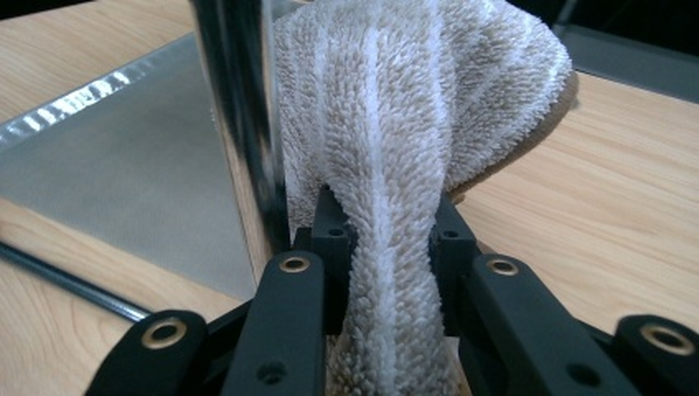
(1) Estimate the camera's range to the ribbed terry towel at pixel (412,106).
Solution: Roughly 97 mm from the viewpoint.
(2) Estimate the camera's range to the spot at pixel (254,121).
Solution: Roughly 70 mm from the viewpoint.
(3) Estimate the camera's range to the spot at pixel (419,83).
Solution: Roughly 99 mm from the viewpoint.
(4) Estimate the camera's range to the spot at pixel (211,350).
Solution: Roughly 65 mm from the viewpoint.
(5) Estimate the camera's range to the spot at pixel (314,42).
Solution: Roughly 112 mm from the viewpoint.
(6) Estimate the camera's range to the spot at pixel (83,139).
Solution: Roughly 256 mm from the viewpoint.
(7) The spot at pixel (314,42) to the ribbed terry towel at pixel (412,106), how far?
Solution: It comes to 40 mm.
